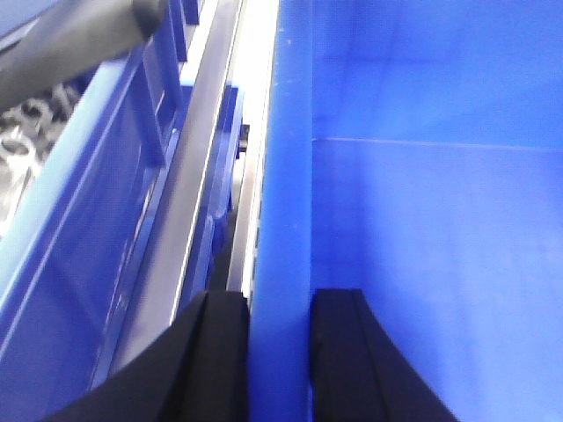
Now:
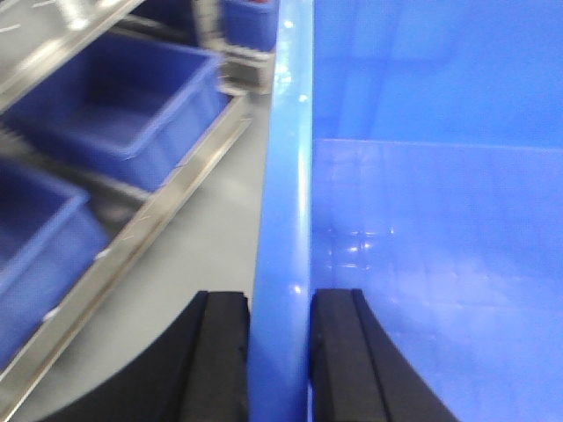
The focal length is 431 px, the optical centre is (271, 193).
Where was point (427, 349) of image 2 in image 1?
[422, 339]
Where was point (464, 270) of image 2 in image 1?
[459, 261]
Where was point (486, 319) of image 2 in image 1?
[481, 309]
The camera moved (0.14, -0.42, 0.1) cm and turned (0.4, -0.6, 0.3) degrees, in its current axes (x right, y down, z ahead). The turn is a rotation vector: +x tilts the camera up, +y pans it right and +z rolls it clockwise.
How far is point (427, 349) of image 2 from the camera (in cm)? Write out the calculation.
In image 1: (422, 339)
Lens distortion: small
Corrected for the turn = (422, 339) rotated by (-0.4, 0.6, -0.3) degrees = (428, 342)
Disparity in y = 342 − 349 = -7 px, too small to triangulate
Estimated depth ≈ 26.6 cm
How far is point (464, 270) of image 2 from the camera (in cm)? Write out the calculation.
In image 1: (459, 261)
Lens distortion: small
Corrected for the turn = (459, 261) rotated by (-0.4, 0.6, -0.3) degrees = (465, 263)
Disparity in y = 263 − 270 = -7 px, too small to triangulate
Estimated depth ≈ 27.8 cm
